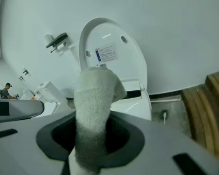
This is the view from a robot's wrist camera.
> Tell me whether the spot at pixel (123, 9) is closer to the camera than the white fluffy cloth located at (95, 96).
No
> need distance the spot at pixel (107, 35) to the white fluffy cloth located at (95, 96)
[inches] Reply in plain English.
The actual distance between the spot at pixel (107, 35) and the white fluffy cloth located at (95, 96) is close to 18.1 in.
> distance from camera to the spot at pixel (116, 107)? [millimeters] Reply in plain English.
Along the camera's viewing axis, the spot at pixel (116, 107) is 575 mm out.
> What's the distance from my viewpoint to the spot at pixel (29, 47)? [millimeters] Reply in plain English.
The depth of the spot at pixel (29, 47) is 711 mm.
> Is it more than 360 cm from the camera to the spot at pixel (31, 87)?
No
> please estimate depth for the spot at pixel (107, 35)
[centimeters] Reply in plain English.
The spot at pixel (107, 35) has a depth from the camera of 40.8 cm.
